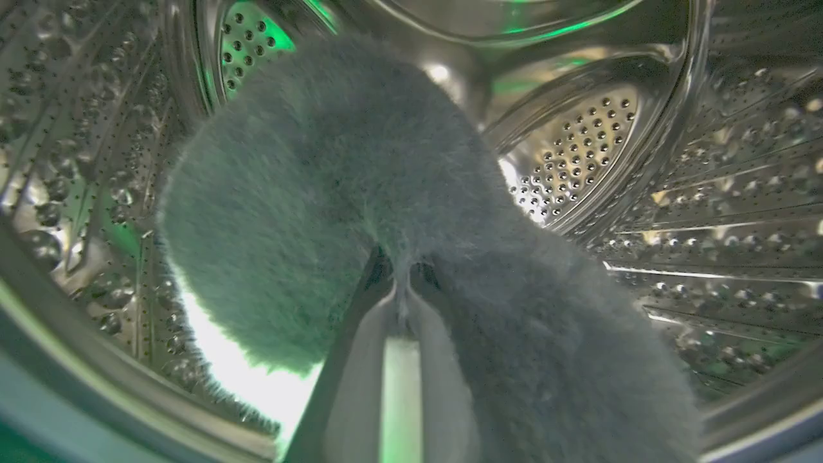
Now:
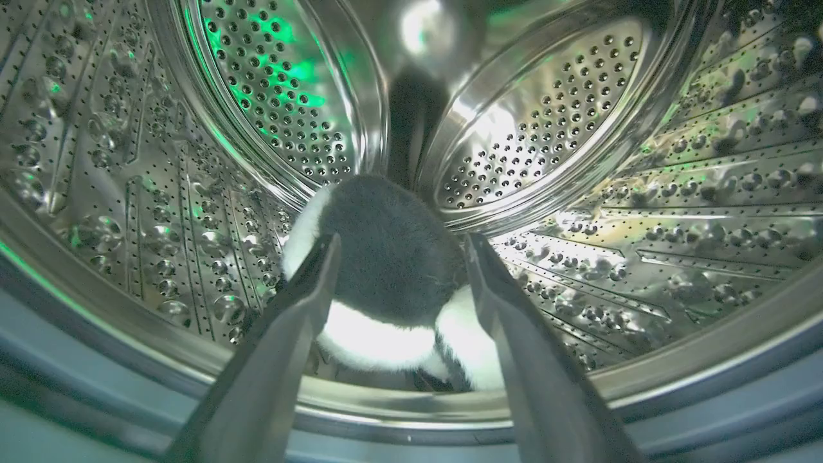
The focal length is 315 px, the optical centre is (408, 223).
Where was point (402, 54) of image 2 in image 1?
hidden
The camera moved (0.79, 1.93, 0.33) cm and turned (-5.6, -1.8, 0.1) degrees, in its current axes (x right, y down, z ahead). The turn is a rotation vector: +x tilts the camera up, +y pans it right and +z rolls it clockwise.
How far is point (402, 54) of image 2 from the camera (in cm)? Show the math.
In image 1: hidden, so can't triangulate
Estimated depth ≈ 34.4 cm
